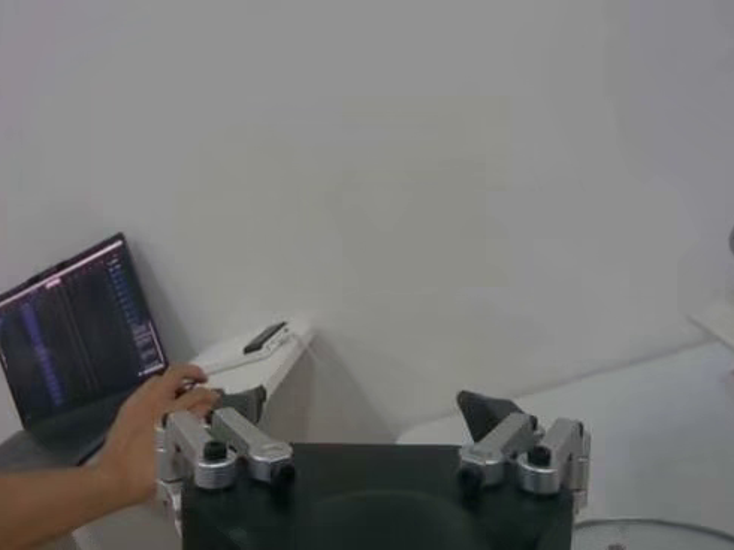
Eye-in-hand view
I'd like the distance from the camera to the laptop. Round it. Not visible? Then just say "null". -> It's roughly 0.79 m from the lens.
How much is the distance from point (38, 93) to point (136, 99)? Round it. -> ~0.17 m
